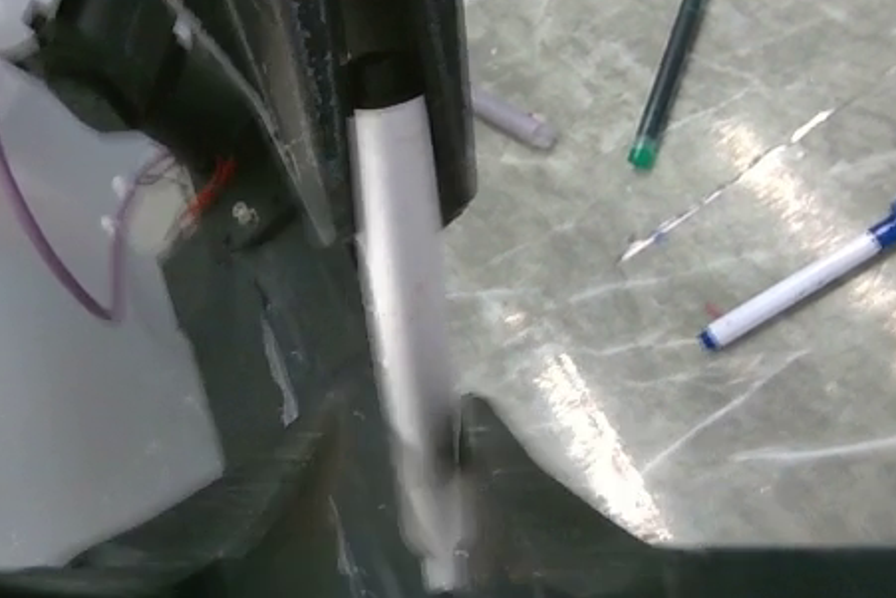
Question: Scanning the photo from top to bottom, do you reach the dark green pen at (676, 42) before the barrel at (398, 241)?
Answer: yes

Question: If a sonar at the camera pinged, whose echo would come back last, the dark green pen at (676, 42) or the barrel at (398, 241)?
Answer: the dark green pen

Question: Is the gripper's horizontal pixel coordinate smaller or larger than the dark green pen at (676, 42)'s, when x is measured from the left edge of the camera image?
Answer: smaller

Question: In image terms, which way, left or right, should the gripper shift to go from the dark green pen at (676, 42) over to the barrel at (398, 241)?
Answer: left

